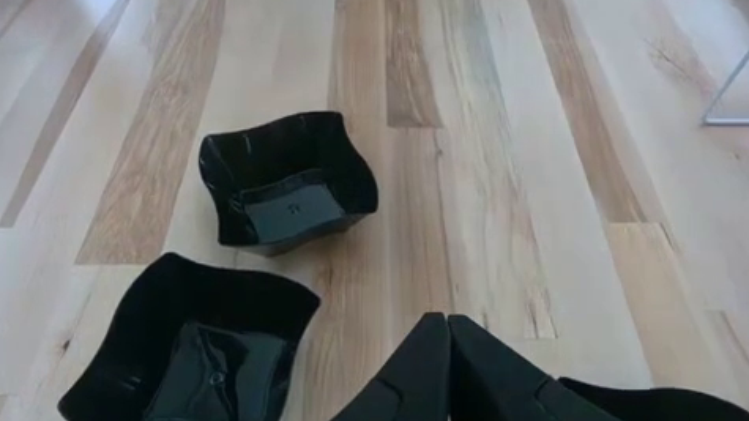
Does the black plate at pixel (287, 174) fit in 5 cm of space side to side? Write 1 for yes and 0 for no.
0
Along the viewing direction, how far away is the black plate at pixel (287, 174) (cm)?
Around 32.6 cm.
